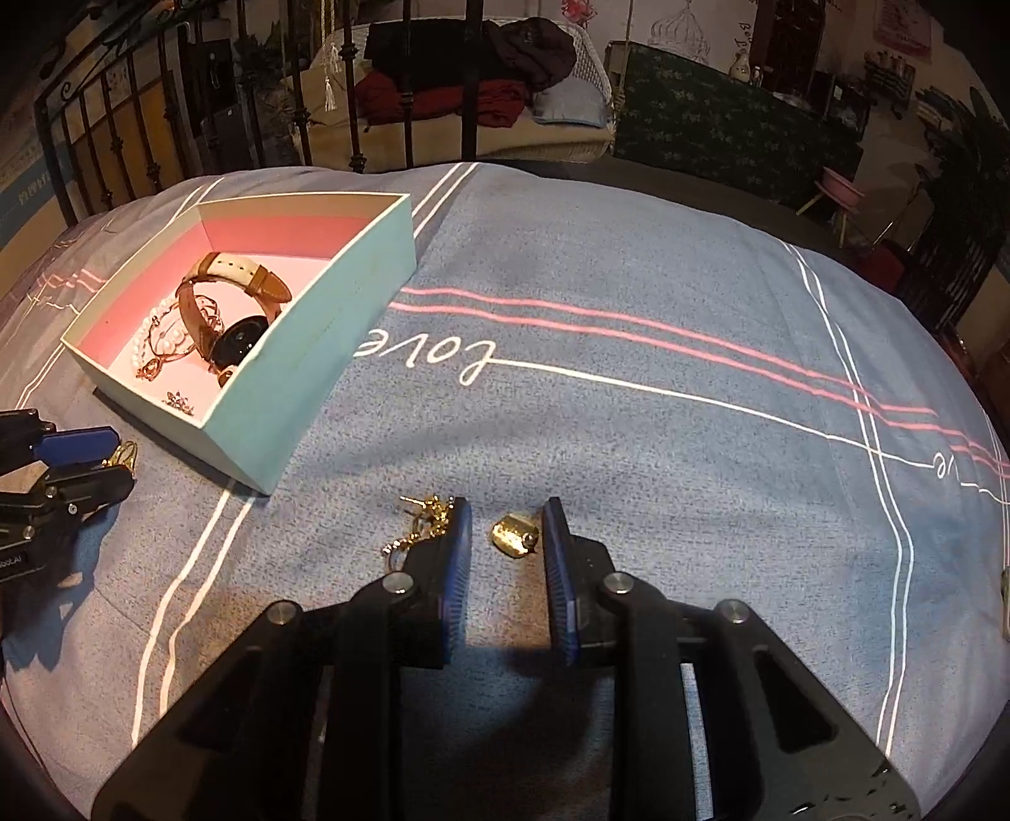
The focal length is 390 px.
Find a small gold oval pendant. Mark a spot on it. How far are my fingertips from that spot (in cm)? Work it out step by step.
Where the fingertips would meet: at (507, 516), depth ≈ 12.9 cm
Small gold oval pendant: at (514, 537), depth ≈ 11.5 cm
Forward = object depth − fingertip depth = 11.5 − 12.9 = -1.4 cm
Right of the fingertips ≈ 0.2 cm
Down from the fingertips ≈ 0.3 cm
Straight-line distance = √(forward² + right² + down²) = √((-1.4)² + 0.2² + 0.3²) = 1.4 cm
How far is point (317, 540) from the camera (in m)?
0.11
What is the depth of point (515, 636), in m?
0.10
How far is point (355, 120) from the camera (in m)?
0.58
